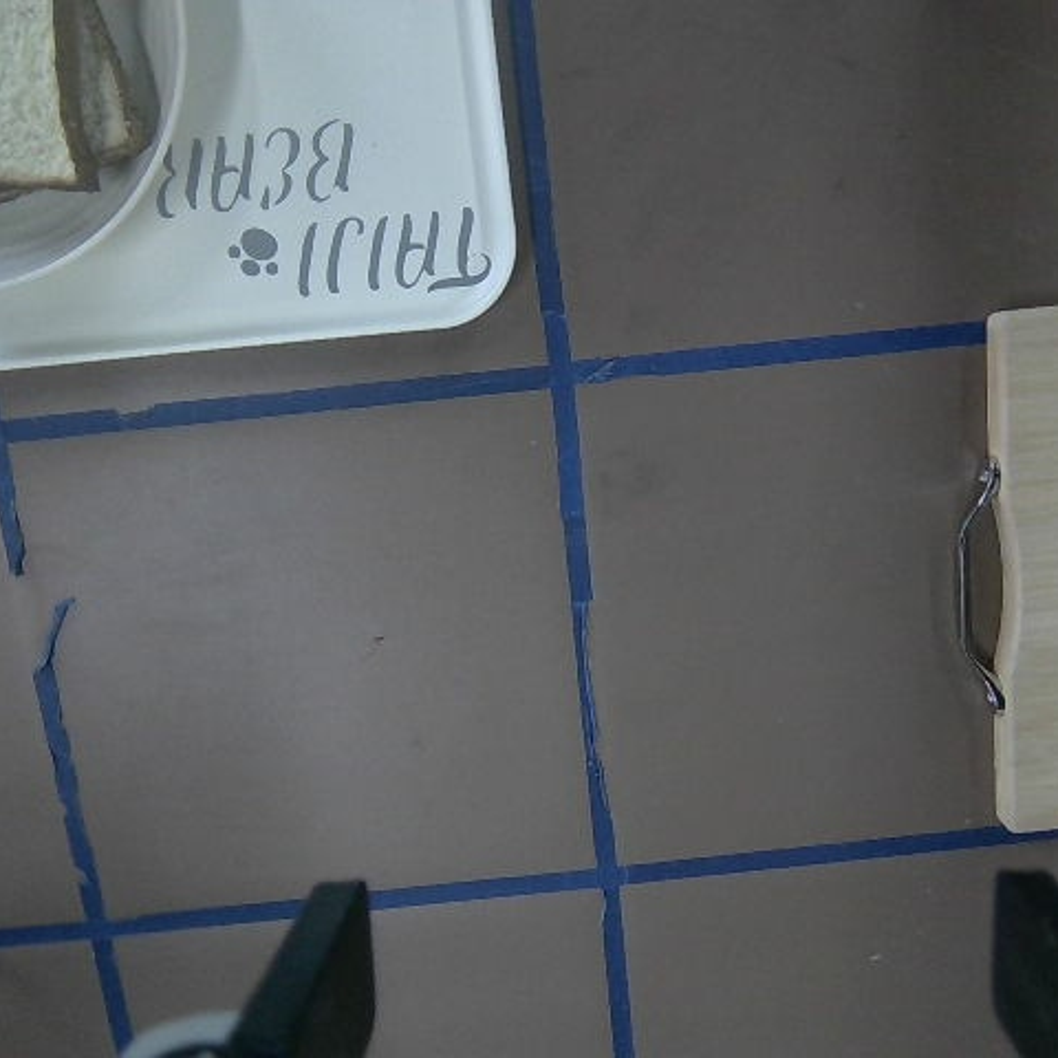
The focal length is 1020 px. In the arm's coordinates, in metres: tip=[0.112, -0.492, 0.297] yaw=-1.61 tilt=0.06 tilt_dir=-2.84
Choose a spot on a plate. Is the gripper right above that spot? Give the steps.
Plate: pixel (18, 241)
Where the gripper would land: (616, 562)
Error right in the image ≈ -0.245 m
Error up in the image ≈ 0.140 m
Image right, in the arm's axes = (cos(yaw), sin(yaw)) = (cos(-1.61), sin(-1.61)) = (-0.039, -0.999)
Image up, in the arm's axes = (-sin(yaw), cos(yaw)) = (0.999, -0.039)
Move = error right · image right + error up · image up = -0.245 · (-0.039, -0.999) + 0.140 · (0.999, -0.039) = (0.149, 0.239) m
Goal = tip + move = (0.112, -0.492) + (0.149, 0.239) = (0.261, -0.253) m
Distance to move = √(0.149² + 0.239²) = 0.282 m
Lined up (within 0.02 m)? 0.282 ≥ 0.02, so no
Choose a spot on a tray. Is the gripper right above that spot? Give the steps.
Tray: pixel (327, 199)
Where the gripper would land: (616, 562)
Error right in the image ≈ -0.117 m
Error up in the image ≈ 0.155 m
Image right, in the arm's axes = (cos(yaw), sin(yaw)) = (cos(-1.61), sin(-1.61)) = (-0.039, -0.999)
Image up, in the arm's axes = (-sin(yaw), cos(yaw)) = (0.999, -0.039)
Move = error right · image right + error up · image up = -0.117 · (-0.039, -0.999) + 0.155 · (0.999, -0.039) = (0.159, 0.111) m
Goal = tip + move = (0.112, -0.492) + (0.159, 0.111) = (0.271, -0.381) m
Distance to move = √(0.159² + 0.111²) = 0.194 m
Lined up (within 0.02 m)? 0.194 ≥ 0.02, so no
